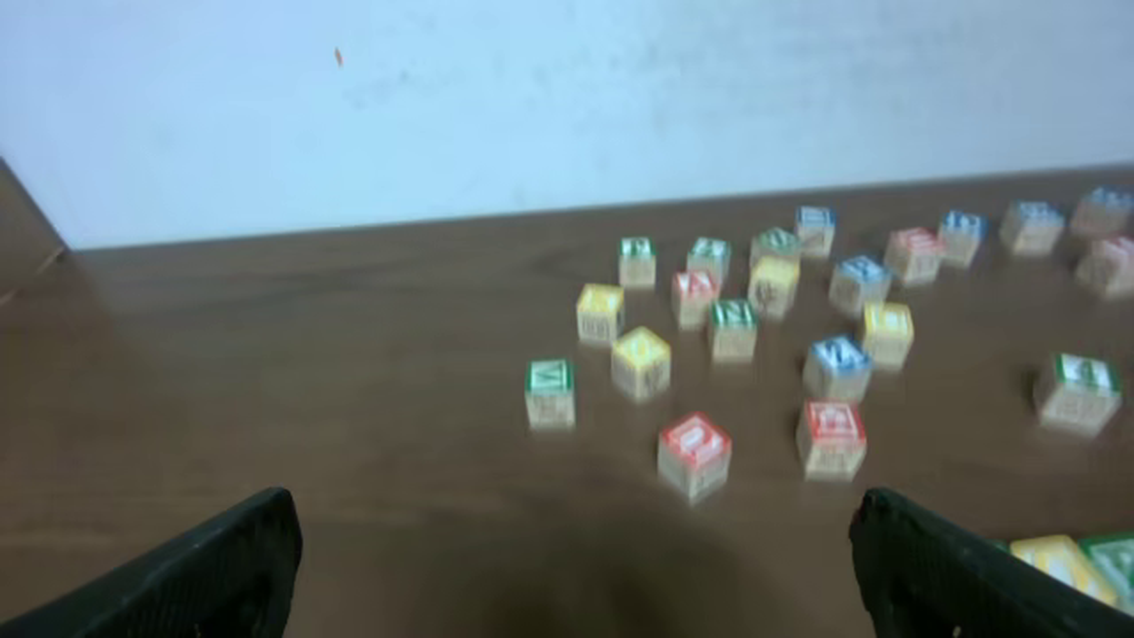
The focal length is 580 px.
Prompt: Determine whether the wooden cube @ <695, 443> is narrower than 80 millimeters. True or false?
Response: true

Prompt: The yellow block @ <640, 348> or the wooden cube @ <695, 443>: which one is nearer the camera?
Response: the wooden cube

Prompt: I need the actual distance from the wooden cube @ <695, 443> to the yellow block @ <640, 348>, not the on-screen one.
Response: approximately 85 millimeters

